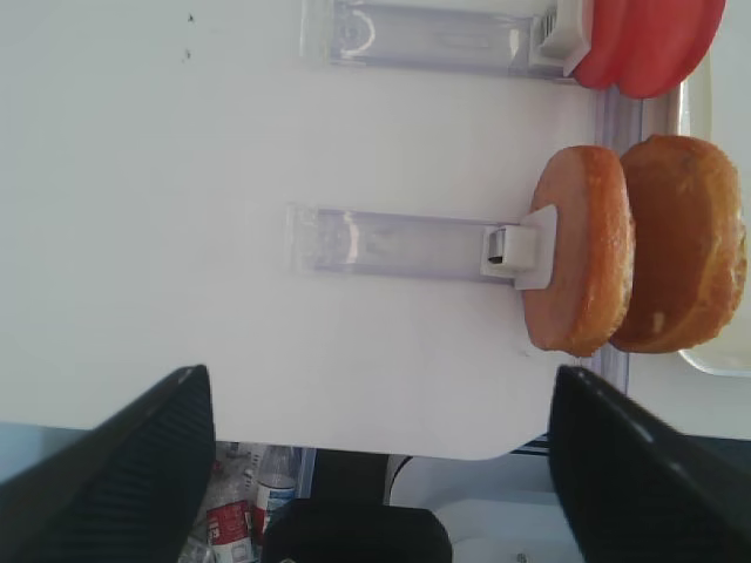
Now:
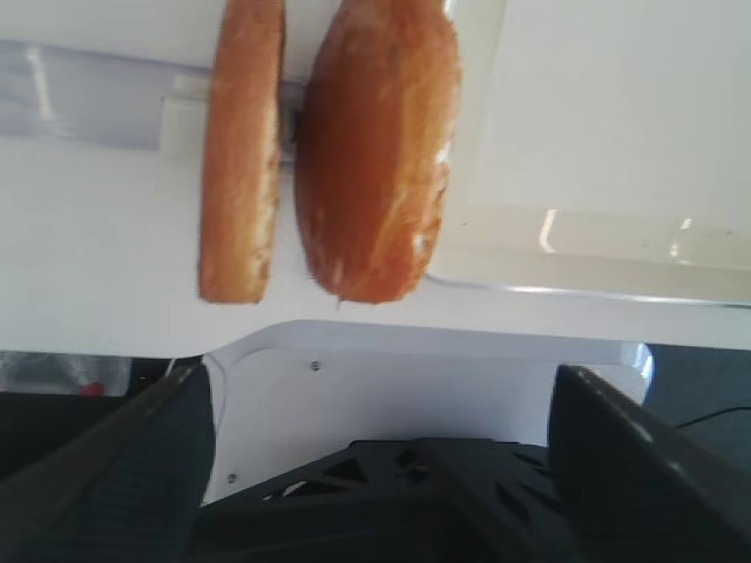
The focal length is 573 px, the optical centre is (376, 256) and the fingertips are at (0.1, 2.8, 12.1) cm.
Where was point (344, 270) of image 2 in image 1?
[665, 317]
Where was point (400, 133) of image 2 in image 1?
[708, 201]
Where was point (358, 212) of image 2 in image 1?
[675, 267]
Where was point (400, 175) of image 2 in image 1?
[714, 226]
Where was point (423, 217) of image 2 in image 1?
[734, 256]
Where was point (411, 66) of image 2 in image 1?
[705, 164]
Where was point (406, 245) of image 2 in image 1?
[726, 277]
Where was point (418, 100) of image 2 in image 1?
[716, 181]
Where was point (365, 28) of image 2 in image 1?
[648, 163]
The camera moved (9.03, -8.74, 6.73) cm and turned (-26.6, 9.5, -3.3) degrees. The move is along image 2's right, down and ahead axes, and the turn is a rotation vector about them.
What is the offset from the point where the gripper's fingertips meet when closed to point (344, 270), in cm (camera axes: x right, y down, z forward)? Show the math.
Same point in image 1: (665, 317)
Lens distortion: small
Corrected for the turn = (665, 317) rotated by (26.6, -9.5, 3.3) degrees = (568, 61)
Shift in x = 568 - 344 = 224 px
Pixels from centre = 568 - 376 = 192 px
Depth = (focal length * move right - pixels from centre * move ahead) / shift = (573 * 9.03 - 192 * 6.73) / 224 = (5174.19 - 1292.16) / 224 = 3882.03 / 224 = 17.3 cm
Right of the camera = (x - centre x) * depth / focal length = (344 - 376) * 17.3 / 573 = -1.0 cm
Down from the camera = (y - centre y) * depth / focal length = (270 - 256) * 17.3 / 573 = 0.4 cm
From the fingertips = (right, down, depth) - fingertips = (-1.0, 0.4, 17.3) - (0.1, 2.8, 12.1) = (-1.1, -2.4, 5.2) cm
Between the fingers? no
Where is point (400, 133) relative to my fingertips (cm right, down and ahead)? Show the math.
Same point in image 1: (708, 201)
Lens distortion: small
Corrected for the turn = (708, 201) rotated by (26.6, -9.5, 3.3) degrees = (641, -65)
Shift in x = 641 - 400 = 241 px
Pixels from centre = 641 - 376 = 265 px
Depth = (focal length * move right - pixels from centre * move ahead) / shift = (573 * 9.03 - 265 * 6.73) / 241 = (5174.19 - 1783.45) / 241 = 3390.74 / 241 = 14.1 cm
Right of the camera = (x - centre x) * depth / focal length = (400 - 376) * 14.1 / 573 = 0.6 cm
Down from the camera = (y - centre y) * depth / focal length = (133 - 256) * 14.1 / 573 = -3.0 cm
From the fingertips = (right, down, depth) - fingertips = (0.6, -3.0, 14.1) - (0.1, 2.8, 12.1) = (0.5, -5.8, 2.0) cm
Between the fingers? no
